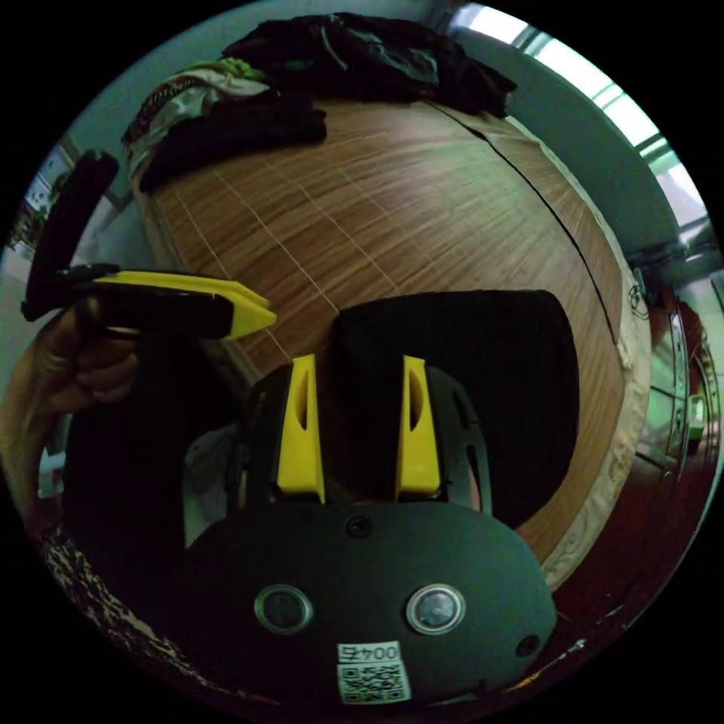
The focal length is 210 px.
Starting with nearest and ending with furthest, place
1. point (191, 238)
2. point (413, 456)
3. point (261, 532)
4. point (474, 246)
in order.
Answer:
point (261, 532) < point (413, 456) < point (191, 238) < point (474, 246)

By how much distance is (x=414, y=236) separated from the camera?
0.737 ft

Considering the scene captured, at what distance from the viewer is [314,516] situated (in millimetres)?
46

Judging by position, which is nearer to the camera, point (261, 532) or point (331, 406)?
point (261, 532)

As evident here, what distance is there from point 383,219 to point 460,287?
0.125 metres

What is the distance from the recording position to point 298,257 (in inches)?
7.83

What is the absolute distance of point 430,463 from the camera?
2.54 inches

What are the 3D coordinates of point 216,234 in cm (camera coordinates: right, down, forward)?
(-16.7, -15.5, 18.3)

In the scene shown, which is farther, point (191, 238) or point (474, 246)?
point (474, 246)

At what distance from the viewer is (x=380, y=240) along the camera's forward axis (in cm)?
21.6

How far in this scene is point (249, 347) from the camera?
0.184 metres

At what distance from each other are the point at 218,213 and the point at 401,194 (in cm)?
24.1

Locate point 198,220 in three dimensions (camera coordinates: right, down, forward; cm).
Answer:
(-20.3, -18.4, 17.9)

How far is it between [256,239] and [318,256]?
0.075 meters

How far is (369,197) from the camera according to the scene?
0.219 meters

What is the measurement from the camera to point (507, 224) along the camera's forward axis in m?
0.260

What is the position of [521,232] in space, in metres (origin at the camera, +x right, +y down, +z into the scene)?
(0.291, -0.241, 0.266)

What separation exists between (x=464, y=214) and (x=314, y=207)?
0.218m

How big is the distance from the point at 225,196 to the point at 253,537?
33.9 cm

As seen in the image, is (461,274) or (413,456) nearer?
(413,456)

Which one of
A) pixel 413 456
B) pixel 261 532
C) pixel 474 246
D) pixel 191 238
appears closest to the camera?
pixel 261 532

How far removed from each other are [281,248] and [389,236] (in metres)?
0.123

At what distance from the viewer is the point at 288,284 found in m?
0.195
